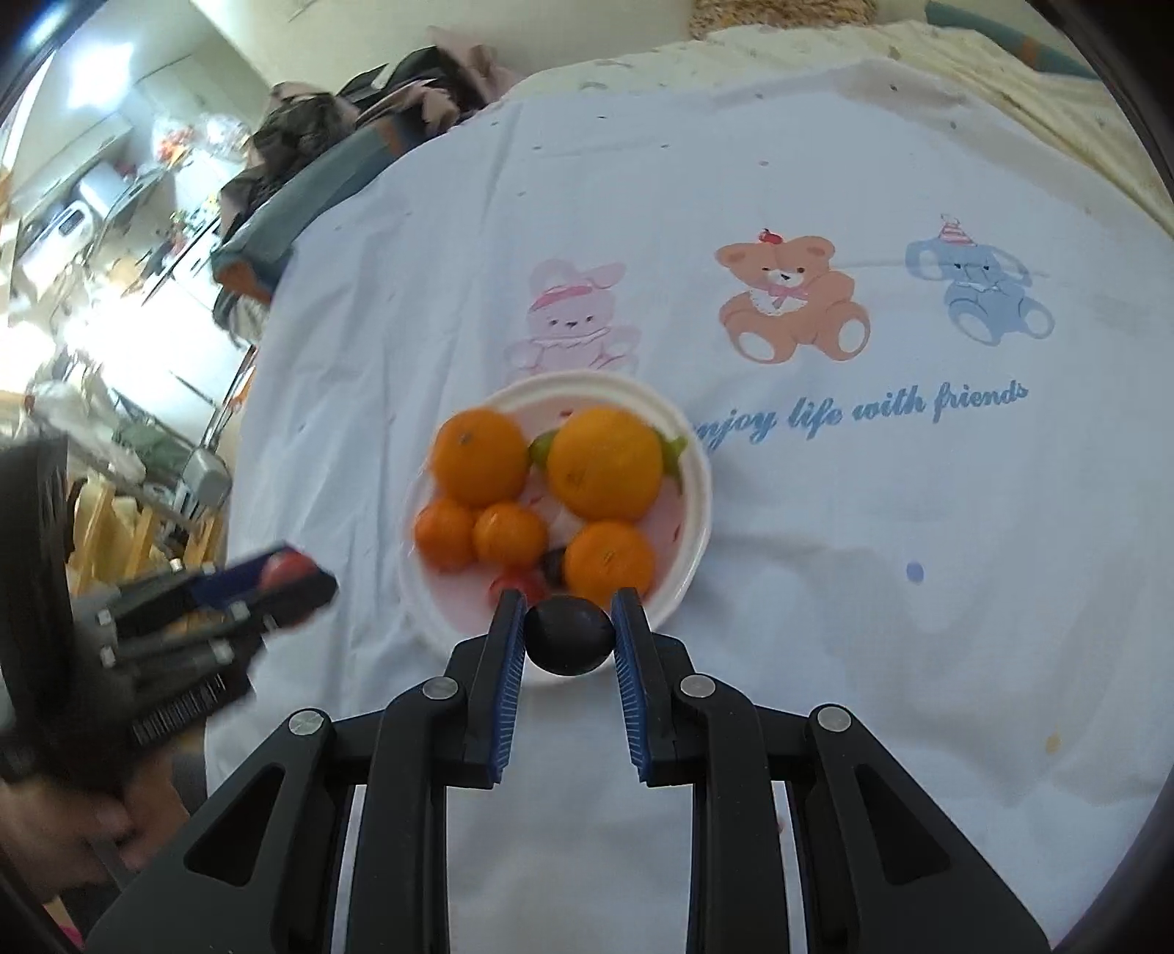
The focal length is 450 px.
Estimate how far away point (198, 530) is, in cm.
115.5
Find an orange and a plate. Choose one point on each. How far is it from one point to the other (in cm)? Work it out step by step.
Orange: at (478, 461), depth ≈ 25.8 cm
Plate: at (450, 607), depth ≈ 26.0 cm
Gap across the image ≈ 8.9 cm
Depth gap = 26.0 - 25.8 = 0.2 cm
Total distance = sqrt(gap across the image^2 + depth gap^2) = sqrt(8.9^2 + 0.2^2) = 8.9 cm
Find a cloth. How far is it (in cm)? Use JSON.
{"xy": [866, 574], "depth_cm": 17.9}
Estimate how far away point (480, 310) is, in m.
0.377
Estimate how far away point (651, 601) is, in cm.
21.4
